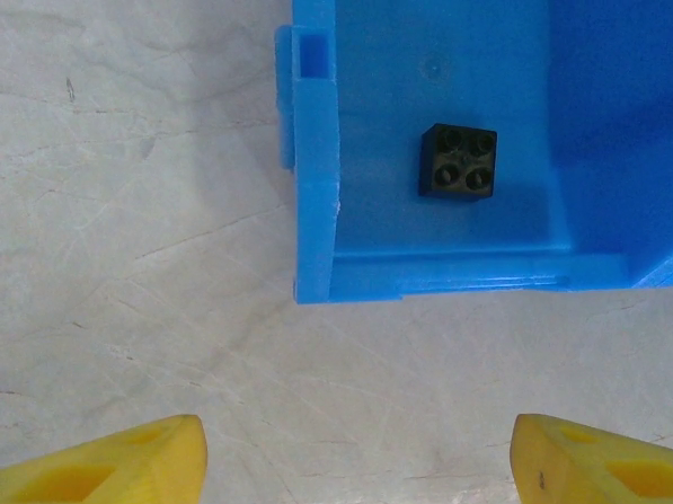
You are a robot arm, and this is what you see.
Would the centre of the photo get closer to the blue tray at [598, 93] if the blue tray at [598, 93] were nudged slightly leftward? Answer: yes
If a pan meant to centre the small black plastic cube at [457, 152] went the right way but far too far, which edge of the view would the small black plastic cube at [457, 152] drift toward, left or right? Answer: left
